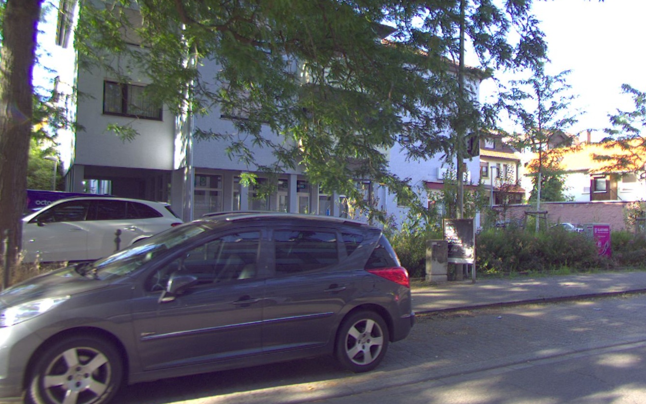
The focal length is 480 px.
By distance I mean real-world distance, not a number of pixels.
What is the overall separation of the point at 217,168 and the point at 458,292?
1209 cm

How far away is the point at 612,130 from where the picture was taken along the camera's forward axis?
1779 cm

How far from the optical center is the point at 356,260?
499cm

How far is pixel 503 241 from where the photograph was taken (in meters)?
11.6

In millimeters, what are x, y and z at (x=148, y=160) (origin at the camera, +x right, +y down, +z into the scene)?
(-6895, -1580, 19246)

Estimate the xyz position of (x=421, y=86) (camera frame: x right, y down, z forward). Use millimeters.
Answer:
(1266, -1431, 6147)

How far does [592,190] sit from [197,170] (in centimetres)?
3085

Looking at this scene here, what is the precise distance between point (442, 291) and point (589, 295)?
276 cm

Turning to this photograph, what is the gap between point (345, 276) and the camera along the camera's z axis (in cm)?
478

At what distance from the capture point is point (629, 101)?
1844cm

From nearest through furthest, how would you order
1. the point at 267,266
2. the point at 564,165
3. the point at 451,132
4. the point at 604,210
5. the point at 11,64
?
the point at 267,266, the point at 451,132, the point at 11,64, the point at 604,210, the point at 564,165

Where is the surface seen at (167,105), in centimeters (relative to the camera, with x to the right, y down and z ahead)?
(-184, -110, 574)

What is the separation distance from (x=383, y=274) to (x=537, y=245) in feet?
27.5

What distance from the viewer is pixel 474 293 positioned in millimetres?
8707

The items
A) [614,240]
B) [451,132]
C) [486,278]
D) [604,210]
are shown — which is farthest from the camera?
[604,210]

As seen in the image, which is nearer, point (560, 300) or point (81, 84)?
point (560, 300)

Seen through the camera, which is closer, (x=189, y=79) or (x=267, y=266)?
(x=267, y=266)

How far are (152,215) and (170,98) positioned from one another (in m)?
5.66

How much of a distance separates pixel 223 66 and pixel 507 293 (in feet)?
22.6

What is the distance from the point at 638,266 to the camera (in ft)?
42.6

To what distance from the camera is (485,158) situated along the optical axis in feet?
157

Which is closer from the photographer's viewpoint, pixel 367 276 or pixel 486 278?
pixel 367 276

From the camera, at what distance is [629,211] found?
20.2 m
